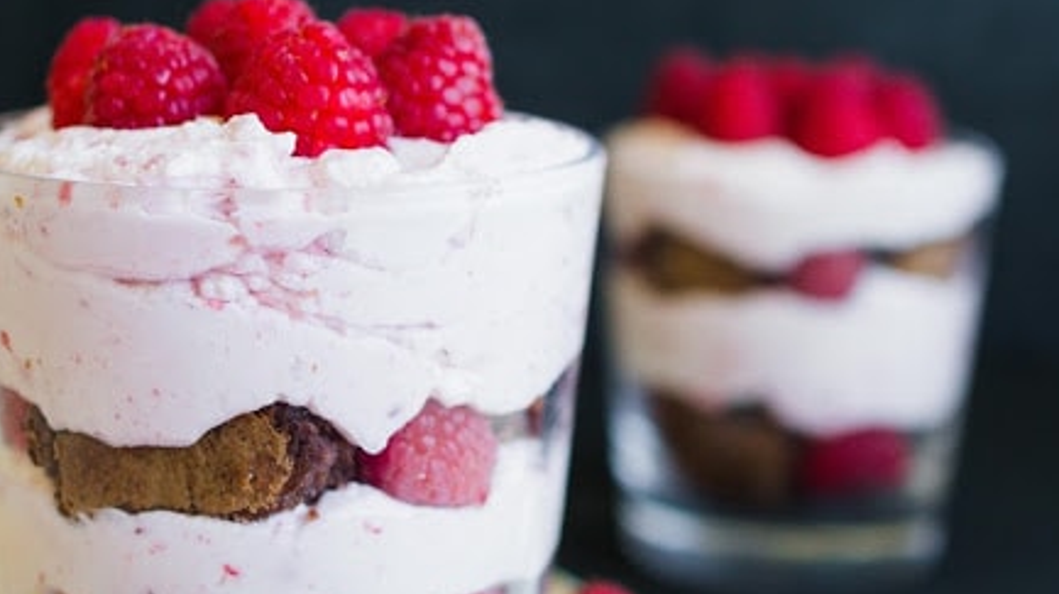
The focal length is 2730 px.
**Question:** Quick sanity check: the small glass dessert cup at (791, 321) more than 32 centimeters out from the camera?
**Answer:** yes

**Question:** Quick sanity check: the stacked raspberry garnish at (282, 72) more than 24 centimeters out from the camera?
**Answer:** yes

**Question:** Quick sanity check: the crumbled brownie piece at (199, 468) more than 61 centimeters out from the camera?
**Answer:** no

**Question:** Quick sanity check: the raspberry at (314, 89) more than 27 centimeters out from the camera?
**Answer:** yes

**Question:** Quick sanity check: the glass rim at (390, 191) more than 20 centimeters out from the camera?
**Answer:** yes

